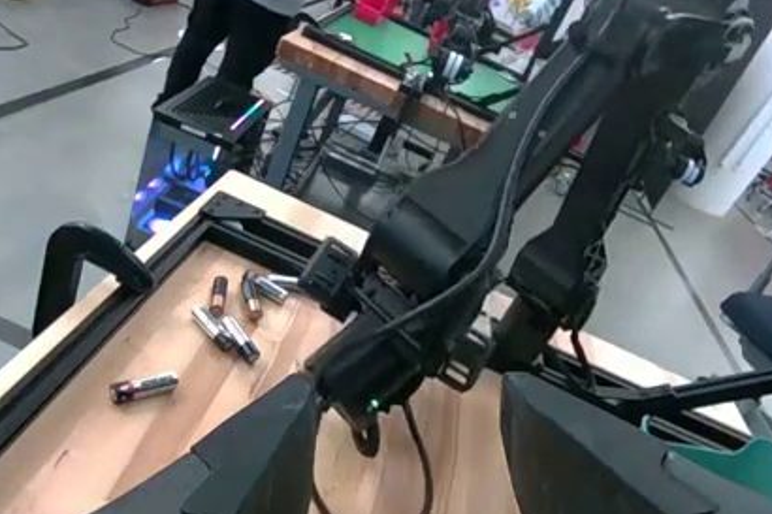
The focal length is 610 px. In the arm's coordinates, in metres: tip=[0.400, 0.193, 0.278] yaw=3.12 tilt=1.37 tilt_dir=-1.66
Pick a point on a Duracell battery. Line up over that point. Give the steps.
Duracell battery: pixel (145, 386)
Going straight down, the gripper lands: below the picture
Offset right in the picture ≈ -0.088 m
Offset up in the picture ≈ 0.266 m
Picture right, in the arm's axes = (cos(yaw), sin(yaw)) = (cos(3.12), sin(3.12)) = (-1.000, 0.022)
Picture up, in the arm's axes = (-sin(yaw), cos(yaw)) = (-0.022, -1.000)
Move = offset right · picture right + offset up · picture up = -0.088 · (-1.000, 0.022) + 0.266 · (-0.022, -1.000) = (0.082, -0.268) m
Target = tip + move = (0.400, 0.193) + (0.082, -0.268) = (0.482, -0.075) m
Distance to move = √(0.082² + (-0.268)²) = 0.280 m
Lined up before moving (within 0.02 m)? 0.280 ≥ 0.02, so no
